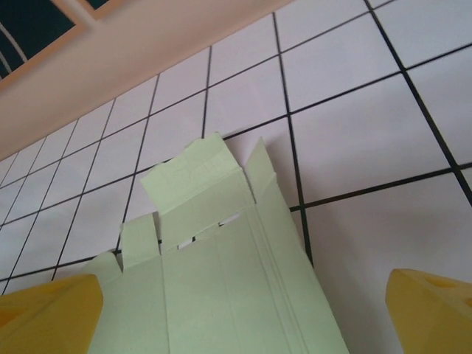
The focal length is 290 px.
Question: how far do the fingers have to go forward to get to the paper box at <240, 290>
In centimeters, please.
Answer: 8.5 cm

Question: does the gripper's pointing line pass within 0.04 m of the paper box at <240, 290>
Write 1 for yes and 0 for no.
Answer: 0

